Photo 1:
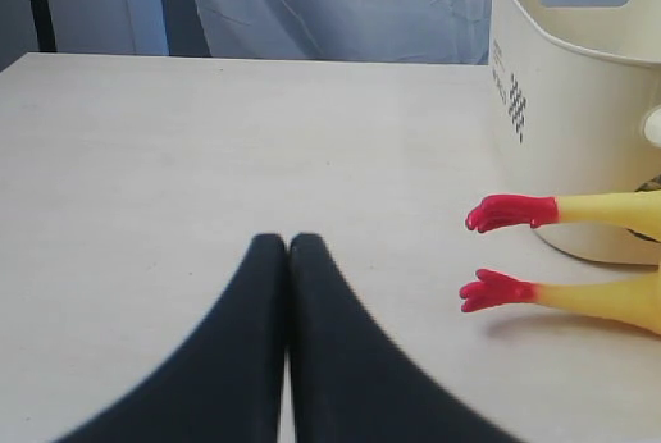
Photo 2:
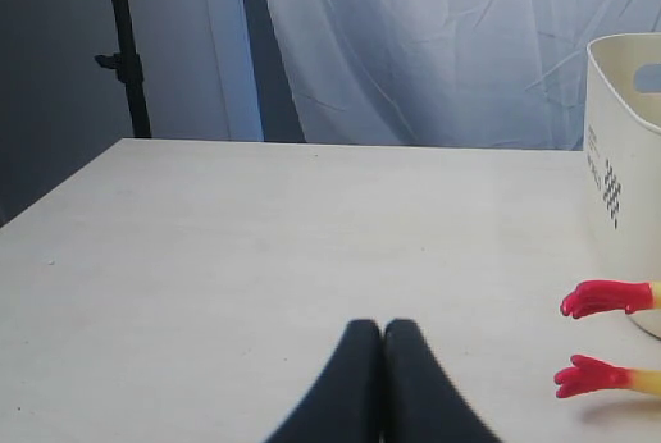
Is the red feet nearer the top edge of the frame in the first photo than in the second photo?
yes
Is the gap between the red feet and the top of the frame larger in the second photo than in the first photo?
yes
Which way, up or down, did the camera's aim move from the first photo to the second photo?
up
